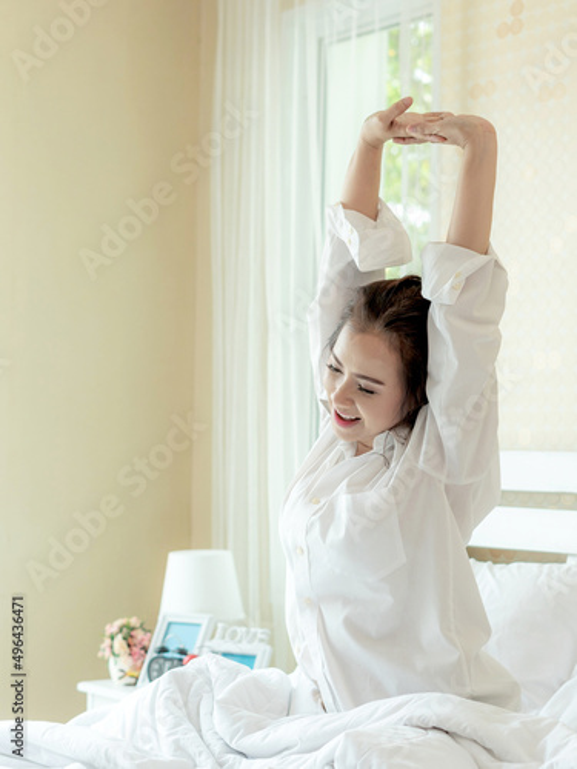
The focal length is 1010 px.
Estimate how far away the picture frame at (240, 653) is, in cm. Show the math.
Endpoints: (201, 653), (271, 657)
Physical span ~ 18.6 cm
Span in the image = sqrt((271 - 201)**2 + (657 - 653)**2) = 70 px
Distance from the camera = focal length * physical span / span in the image = 1010 * 18.6 / 70 = 268.4 cm
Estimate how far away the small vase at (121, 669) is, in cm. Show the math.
Endpoints: (108, 671), (140, 671)
Physical span ~ 8.9 cm
Span in the image = 140 - 108 = 32 px
Distance from the camera = focal length * physical span / span in the image = 1010 * 8.9 / 32 = 280.9 cm
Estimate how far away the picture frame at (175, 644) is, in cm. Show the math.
Endpoints: (138, 686), (211, 617)
Physical span ~ 27.7 cm
Span in the image = sqrt((211 - 138)**2 + (686 - 617)**2) = 100 px
Distance from the camera = focal length * physical span / span in the image = 1010 * 27.7 / 100 = 279.8 cm
